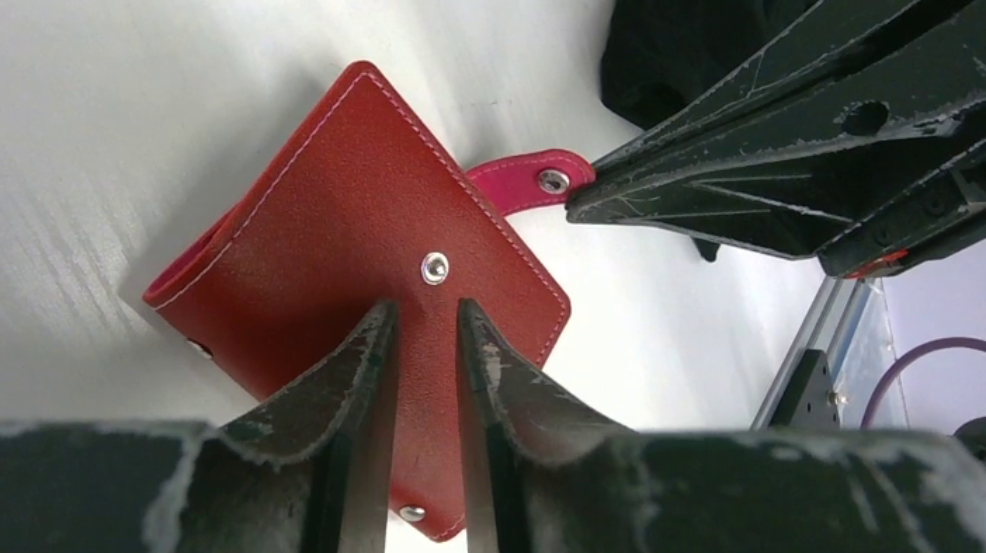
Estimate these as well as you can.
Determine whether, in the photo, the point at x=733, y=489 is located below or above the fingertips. below
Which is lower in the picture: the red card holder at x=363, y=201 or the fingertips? the fingertips
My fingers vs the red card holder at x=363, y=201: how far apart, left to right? left by 1.5 cm
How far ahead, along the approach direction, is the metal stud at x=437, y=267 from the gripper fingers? 1.5 cm
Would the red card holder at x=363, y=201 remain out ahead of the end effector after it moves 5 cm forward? no
